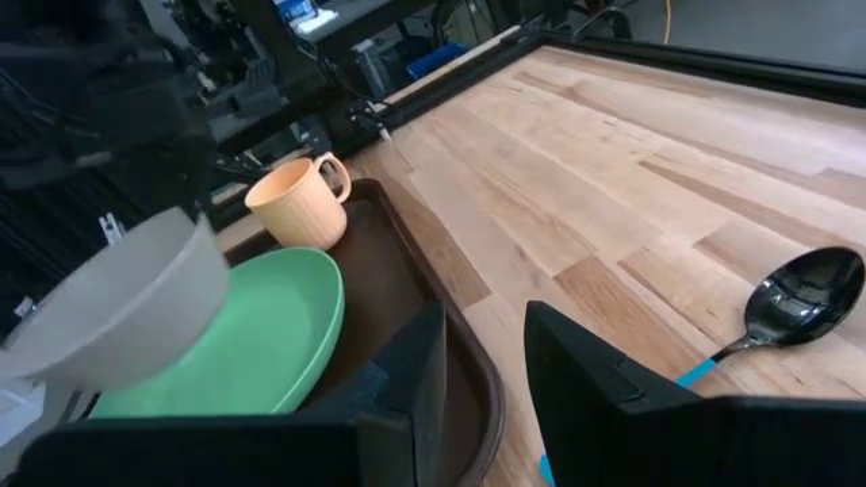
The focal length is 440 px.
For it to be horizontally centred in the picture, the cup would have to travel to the right.
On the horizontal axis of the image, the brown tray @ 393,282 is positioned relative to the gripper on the left.
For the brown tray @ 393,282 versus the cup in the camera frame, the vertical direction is down.
